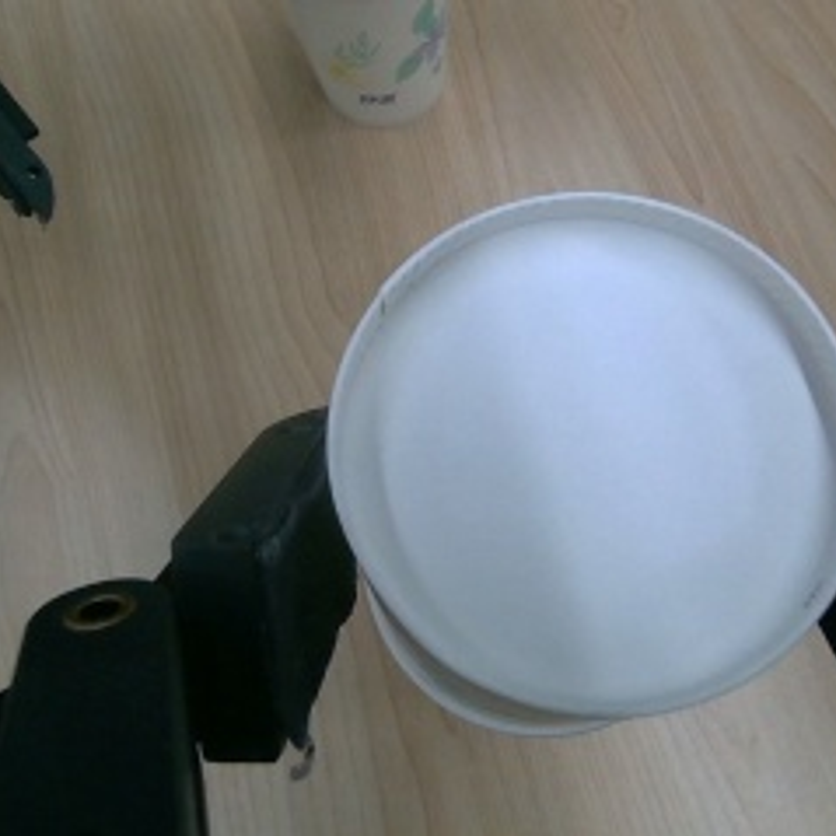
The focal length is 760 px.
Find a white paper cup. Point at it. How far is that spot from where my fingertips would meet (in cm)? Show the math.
Where the fingertips would meet: pixel (569, 463), depth ≈ 11.2 cm
White paper cup: pixel (599, 449), depth ≈ 7.8 cm
Forward = object depth - fingertip depth = 7.8 - 11.2 = -3.4 cm
Right of the fingertips ≈ 0.0 cm
Down from the fingertips ≈ -0.3 cm
Straight-line distance = √(forward² + right² + down²) = √((-3.4)² + 0.0² + (-0.3)²) = 3.4 cm
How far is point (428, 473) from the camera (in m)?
0.077
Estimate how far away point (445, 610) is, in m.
0.073
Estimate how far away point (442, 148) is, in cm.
31.9
